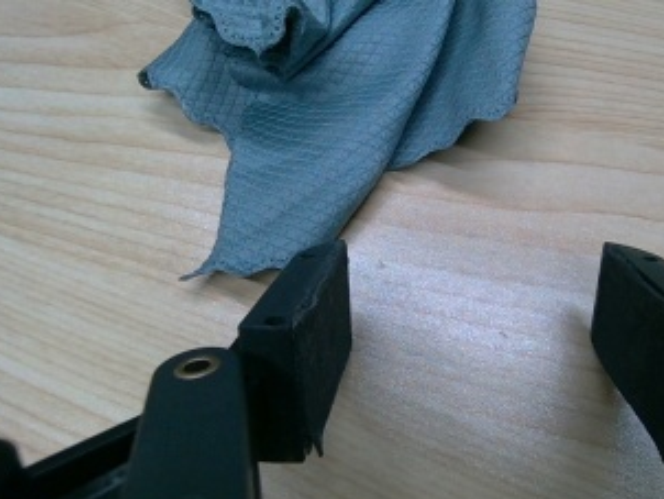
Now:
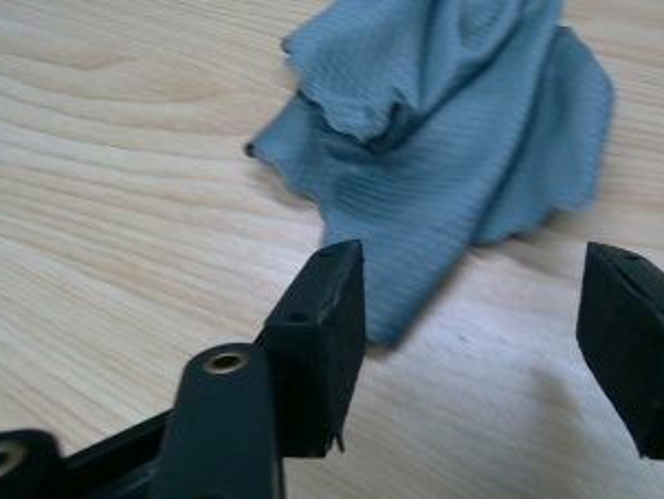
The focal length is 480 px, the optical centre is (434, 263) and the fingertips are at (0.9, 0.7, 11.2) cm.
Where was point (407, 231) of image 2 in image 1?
[320, 156]
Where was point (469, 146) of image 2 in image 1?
[384, 63]
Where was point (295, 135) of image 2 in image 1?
[195, 60]
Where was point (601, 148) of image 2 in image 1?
[522, 55]
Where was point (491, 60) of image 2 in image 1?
out of view
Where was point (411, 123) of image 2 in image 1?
[321, 41]
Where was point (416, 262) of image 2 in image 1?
[329, 187]
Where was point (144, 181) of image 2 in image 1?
[27, 120]
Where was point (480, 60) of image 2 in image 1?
out of view
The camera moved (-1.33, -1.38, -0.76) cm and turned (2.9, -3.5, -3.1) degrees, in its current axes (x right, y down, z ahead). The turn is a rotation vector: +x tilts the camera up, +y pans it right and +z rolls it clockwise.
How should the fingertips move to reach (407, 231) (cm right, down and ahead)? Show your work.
In image 1: (320, 156)
Lens distortion: small
With the camera's turn undone = (320, 156) rotated by (-2.9, 3.5, 3.1) degrees = (357, 177)
Disparity in y = 177 - 231 = -54 px
Pixels from centre = 177 - 263 = -86 px
Depth = (focal length * move down - pixels from centre * move ahead) / disparity = (480 * (-1.38) - (-86) * (-0.76)) / (-54) = (-662.4 - 65.36) / (-54) = -727.76 / (-54) = 13.5 cm
Right of the camera = (x - centre x) * depth / focal length = (407 - 434) * 13.5 / 480 = -0.8 cm
Down from the camera = (y - centre y) * depth / focal length = (231 - 263) * 13.5 / 480 = -0.9 cm
Offset = (right, down, depth) - fingertips = (-0.8, -0.9, 13.5) - (0.9, 0.7, 11.2) = (-1.7, -1.6, 2.3) cm
Between the fingers? no
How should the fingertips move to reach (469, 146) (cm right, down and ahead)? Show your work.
In image 1: (384, 63)
Lens distortion: small
With the camera's turn undone = (384, 63) rotated by (-2.9, 3.5, 3.1) degrees = (424, 90)
Disparity in y = 90 - 146 = -56 px
Pixels from centre = 90 - 263 = -173 px
Depth = (focal length * move down - pixels from centre * move ahead) / disparity = (480 * (-1.38) - (-173) * (-0.76)) / (-56) = (-662.4 - 131.48) / (-56) = -793.88 / (-56) = 14.2 cm
Right of the camera = (x - centre x) * depth / focal length = (469 - 434) * 14.2 / 480 = 1.0 cm
Down from the camera = (y - centre y) * depth / focal length = (146 - 263) * 14.2 / 480 = -3.5 cm
Offset = (right, down, depth) - fingertips = (1.0, -3.5, 14.2) - (0.9, 0.7, 11.2) = (0.1, -4.2, 3.0) cm
Between the fingers? no
